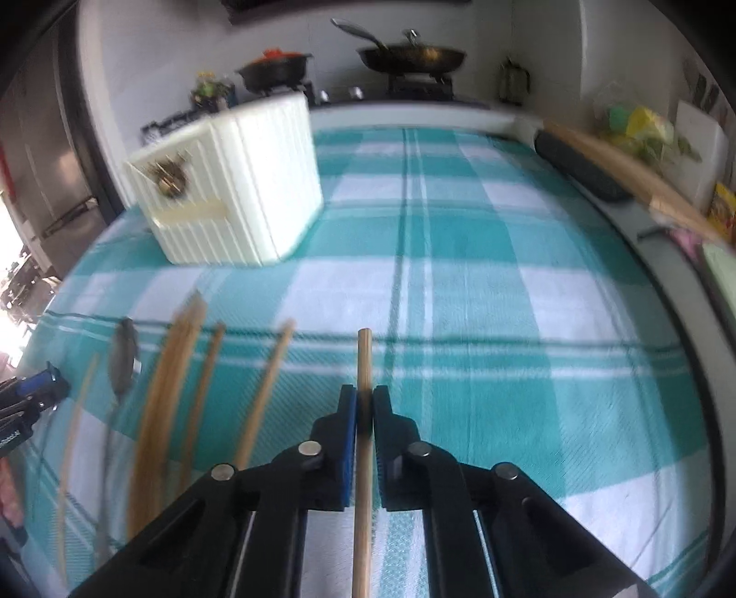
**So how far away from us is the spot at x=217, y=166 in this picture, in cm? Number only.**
15.5

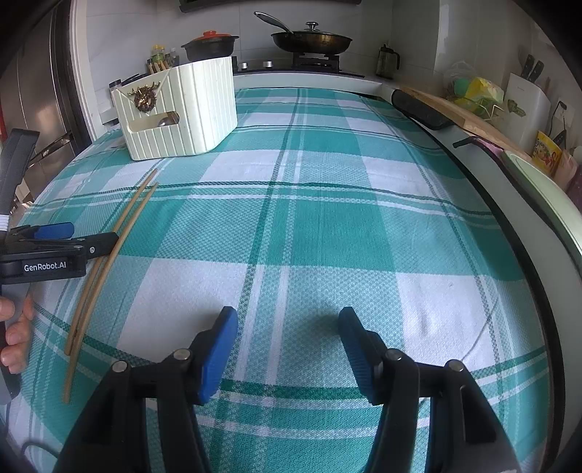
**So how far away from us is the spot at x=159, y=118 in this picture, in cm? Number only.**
21.4

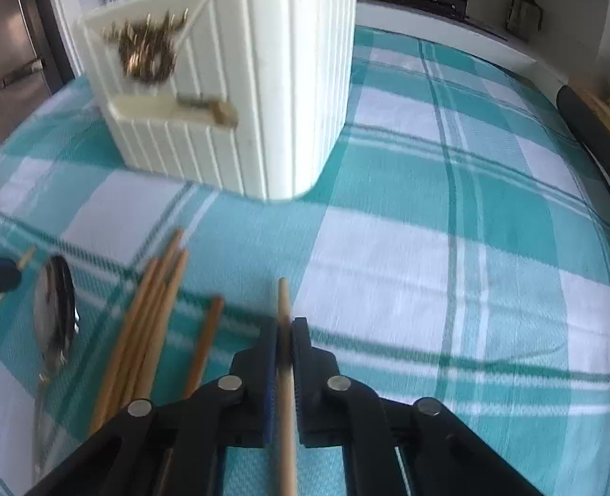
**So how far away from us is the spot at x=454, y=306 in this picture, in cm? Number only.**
13.6

